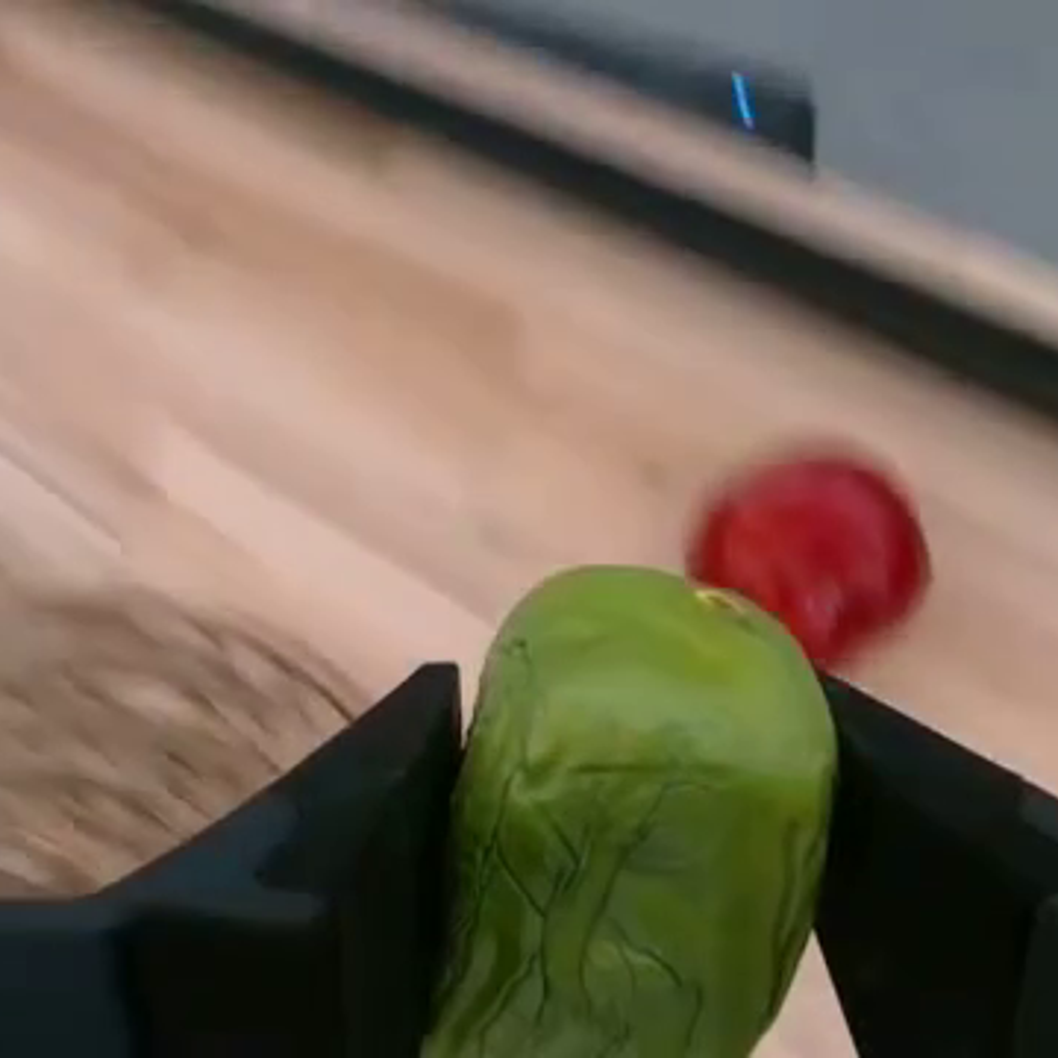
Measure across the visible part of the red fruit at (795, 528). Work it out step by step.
Actual size ≈ 5.7 cm
Edge pixels: (732, 482), (910, 613)
Size in the image = √((910 − 732)² + (613 − 482)²) = 221 px
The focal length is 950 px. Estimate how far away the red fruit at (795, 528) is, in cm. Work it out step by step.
Depth = focal length × actual size ÷ size in the image = 950 × 5.7 ÷ 221 = 24.5 cm
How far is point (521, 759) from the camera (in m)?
0.078
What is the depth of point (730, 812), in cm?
7.5
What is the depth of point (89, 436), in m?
0.392
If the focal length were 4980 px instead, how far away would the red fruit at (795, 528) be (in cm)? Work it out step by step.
Depth = focal length × actual size ÷ size in the image = 4980 × 5.7 ÷ 221 = 128.4 cm
